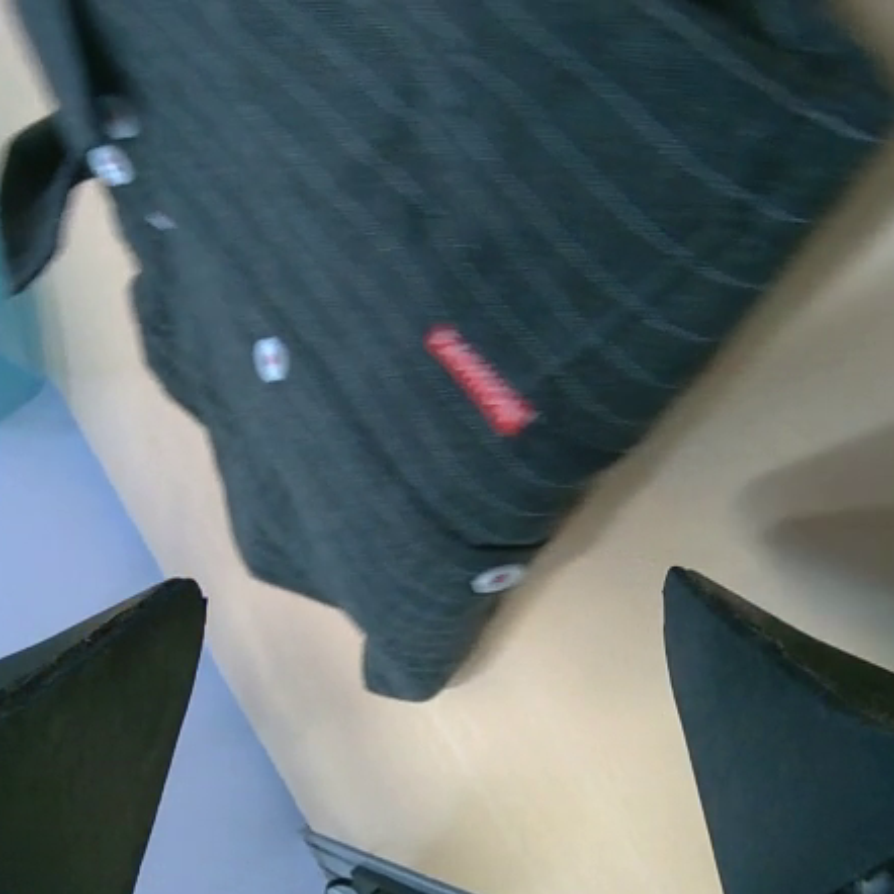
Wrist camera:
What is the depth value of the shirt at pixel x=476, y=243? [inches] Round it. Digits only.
5

